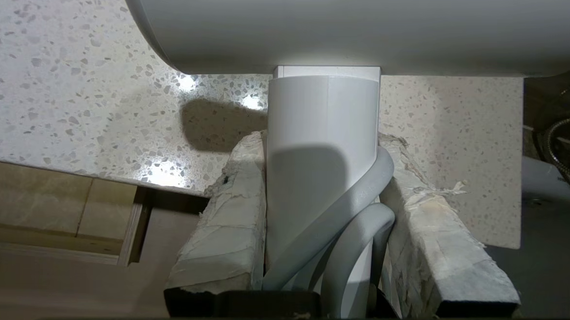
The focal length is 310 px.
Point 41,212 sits 84.1cm from the camera.
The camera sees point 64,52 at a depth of 18.4cm.
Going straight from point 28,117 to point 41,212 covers 84.9cm.
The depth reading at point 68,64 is 18.4cm.
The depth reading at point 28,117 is 17.6cm.
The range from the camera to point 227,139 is 20.6cm.
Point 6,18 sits 17.8cm from the camera.
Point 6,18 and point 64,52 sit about 3.2cm from each other.
